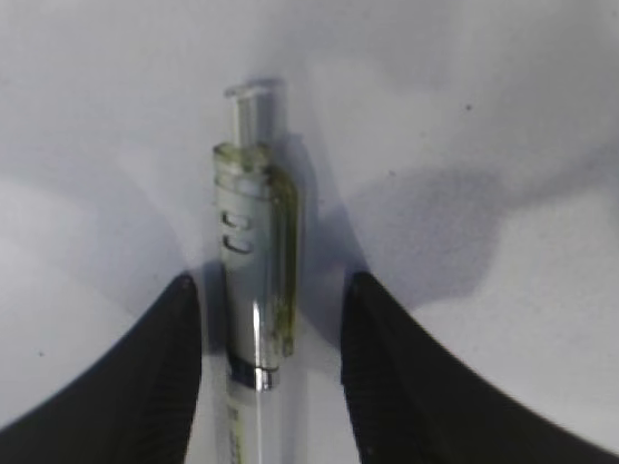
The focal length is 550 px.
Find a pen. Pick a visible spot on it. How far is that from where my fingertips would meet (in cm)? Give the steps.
Where the fingertips would meet: pixel (268, 289), depth ≈ 12.1 cm
Pen: pixel (257, 196), depth ≈ 10.2 cm
Forward = object depth - fingertip depth = 10.2 - 12.1 = -1.9 cm
Right of the fingertips ≈ -0.2 cm
Down from the fingertips ≈ -2.1 cm
Distance = √(forward² + right² + down²) = √((-1.9)² + (-0.2)² + (-2.1)²) = 2.8 cm
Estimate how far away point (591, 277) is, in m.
0.117
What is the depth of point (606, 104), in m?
0.103
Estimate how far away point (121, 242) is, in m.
0.116
